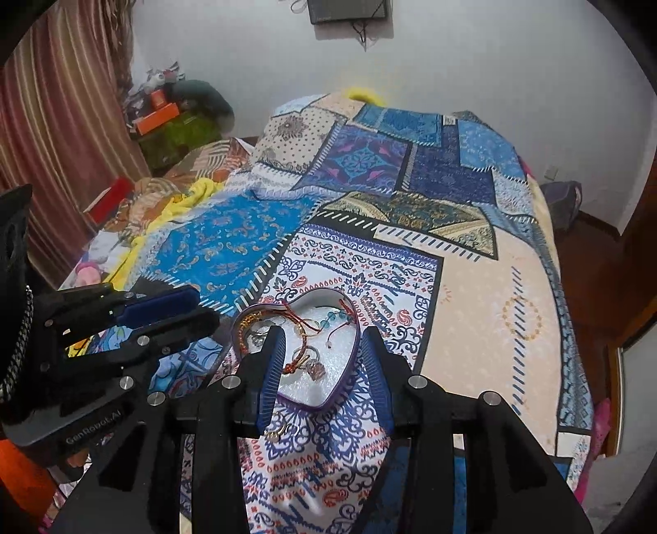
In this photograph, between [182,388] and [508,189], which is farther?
[508,189]

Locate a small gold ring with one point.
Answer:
[280,431]

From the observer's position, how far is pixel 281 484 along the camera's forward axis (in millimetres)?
130

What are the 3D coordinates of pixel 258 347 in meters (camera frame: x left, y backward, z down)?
(0.048, -0.187, 0.059)

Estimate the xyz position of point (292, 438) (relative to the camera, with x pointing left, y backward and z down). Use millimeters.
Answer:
(21, -158, 123)

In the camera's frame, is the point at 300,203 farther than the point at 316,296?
Yes

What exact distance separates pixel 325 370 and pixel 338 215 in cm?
20.2

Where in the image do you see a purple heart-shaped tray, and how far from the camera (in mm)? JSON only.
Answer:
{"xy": [331, 363], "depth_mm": 175}

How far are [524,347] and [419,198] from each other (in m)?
0.316

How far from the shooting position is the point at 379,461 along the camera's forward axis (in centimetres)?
13.8

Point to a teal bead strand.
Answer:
(335, 316)

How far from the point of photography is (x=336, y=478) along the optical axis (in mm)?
132

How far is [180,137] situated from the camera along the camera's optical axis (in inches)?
49.41

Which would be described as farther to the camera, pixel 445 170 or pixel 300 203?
pixel 445 170

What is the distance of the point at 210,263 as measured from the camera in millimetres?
296

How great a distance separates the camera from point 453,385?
0.578 feet

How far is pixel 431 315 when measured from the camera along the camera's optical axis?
0.731ft

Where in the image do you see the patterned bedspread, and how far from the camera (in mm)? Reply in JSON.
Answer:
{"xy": [472, 329], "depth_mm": 207}

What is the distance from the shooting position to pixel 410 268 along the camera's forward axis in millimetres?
258

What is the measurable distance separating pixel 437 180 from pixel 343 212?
0.299 meters

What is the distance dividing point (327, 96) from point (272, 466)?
896mm
